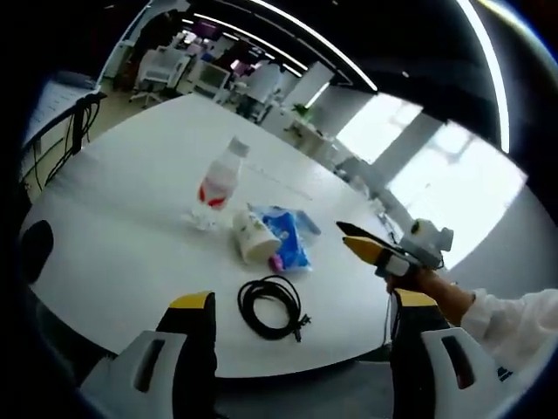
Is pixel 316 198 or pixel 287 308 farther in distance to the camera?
pixel 316 198

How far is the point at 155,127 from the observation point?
1.273 ft

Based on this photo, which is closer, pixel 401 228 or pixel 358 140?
pixel 401 228

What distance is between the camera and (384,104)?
134.28 inches

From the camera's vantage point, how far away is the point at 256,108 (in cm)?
253.9

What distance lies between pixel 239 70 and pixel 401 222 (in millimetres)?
3665

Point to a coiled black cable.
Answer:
[271,306]

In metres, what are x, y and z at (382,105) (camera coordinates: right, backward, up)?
(1.994, -3.450, 2.583)

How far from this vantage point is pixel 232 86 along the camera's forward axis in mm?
2486

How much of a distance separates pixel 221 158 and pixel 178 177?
18.9 centimetres

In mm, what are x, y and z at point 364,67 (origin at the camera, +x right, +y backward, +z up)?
(1575, -3075, 3441)

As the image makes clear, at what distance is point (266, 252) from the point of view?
0.332 metres

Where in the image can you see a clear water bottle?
[216,179]

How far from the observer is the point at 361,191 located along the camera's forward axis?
2.214 meters

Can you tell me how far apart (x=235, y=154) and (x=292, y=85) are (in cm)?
590.9

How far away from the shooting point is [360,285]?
51.5 centimetres

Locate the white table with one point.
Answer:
(112, 253)

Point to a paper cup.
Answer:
[250,239]

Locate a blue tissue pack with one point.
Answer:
[285,242]

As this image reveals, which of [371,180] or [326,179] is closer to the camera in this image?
[326,179]

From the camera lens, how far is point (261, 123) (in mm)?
2837

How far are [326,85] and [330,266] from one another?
6.778m
